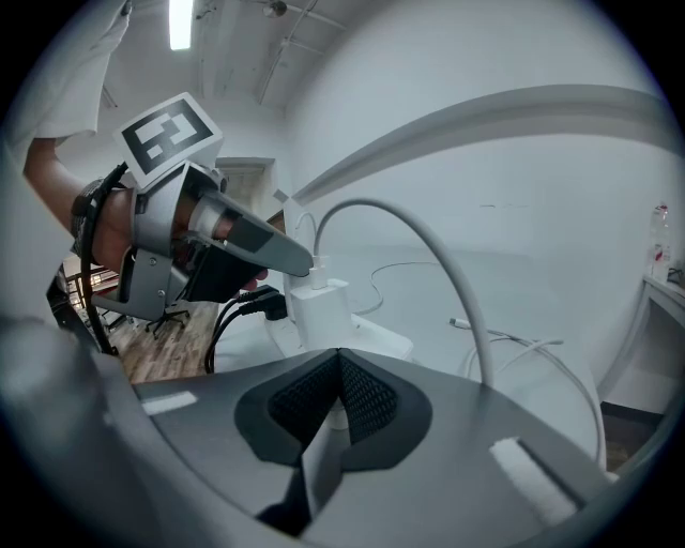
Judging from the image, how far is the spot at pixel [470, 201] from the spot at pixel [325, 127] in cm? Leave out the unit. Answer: 148.7
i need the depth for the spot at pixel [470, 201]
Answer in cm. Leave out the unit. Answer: 69.7
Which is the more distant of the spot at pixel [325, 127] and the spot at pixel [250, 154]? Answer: spot at pixel [250, 154]
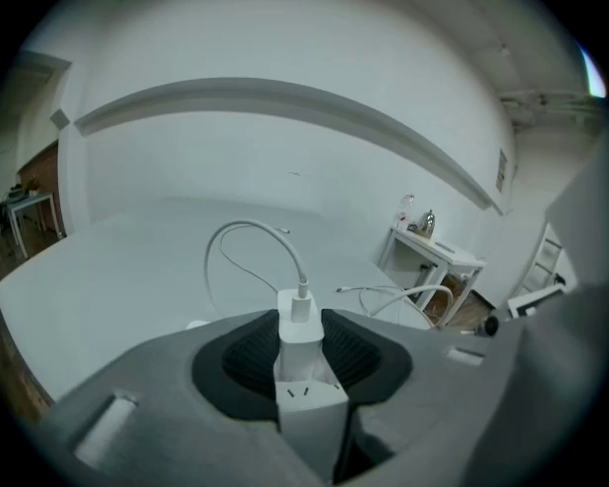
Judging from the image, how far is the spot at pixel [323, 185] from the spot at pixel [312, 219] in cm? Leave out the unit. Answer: 33.8
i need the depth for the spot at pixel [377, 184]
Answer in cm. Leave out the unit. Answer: 101.1
